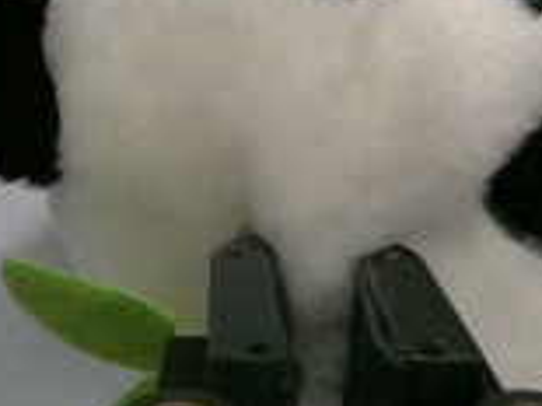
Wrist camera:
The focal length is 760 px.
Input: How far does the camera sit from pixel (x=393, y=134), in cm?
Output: 12.4
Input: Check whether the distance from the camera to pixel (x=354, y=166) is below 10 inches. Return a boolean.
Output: True
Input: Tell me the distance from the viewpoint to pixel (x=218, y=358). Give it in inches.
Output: 3.0
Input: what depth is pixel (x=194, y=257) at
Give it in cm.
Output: 13.7
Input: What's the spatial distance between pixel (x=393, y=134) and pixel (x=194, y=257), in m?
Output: 0.042
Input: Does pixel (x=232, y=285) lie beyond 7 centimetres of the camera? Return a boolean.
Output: True
